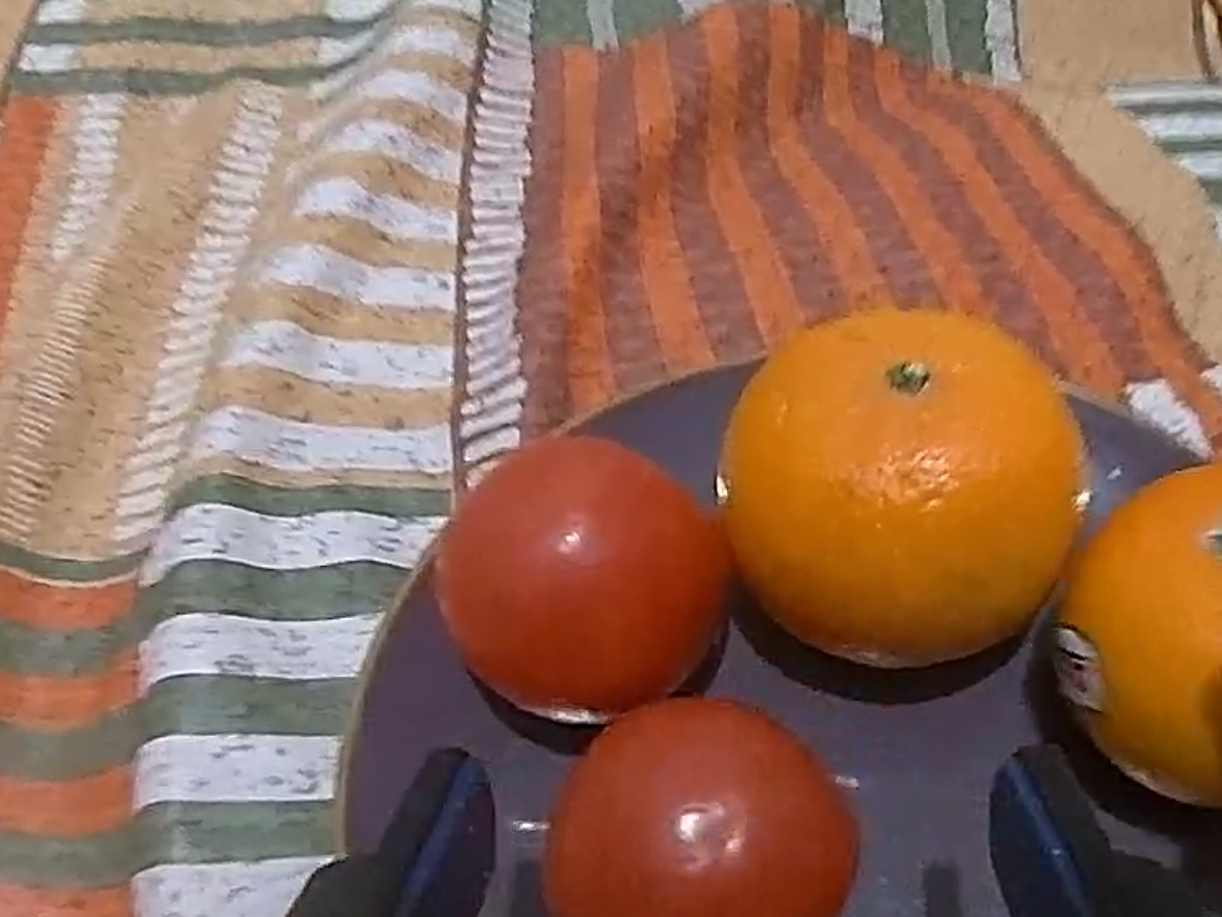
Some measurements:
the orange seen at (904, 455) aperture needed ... 62 mm
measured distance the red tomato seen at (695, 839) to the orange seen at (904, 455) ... 68 mm
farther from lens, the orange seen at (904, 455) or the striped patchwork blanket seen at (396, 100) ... the striped patchwork blanket
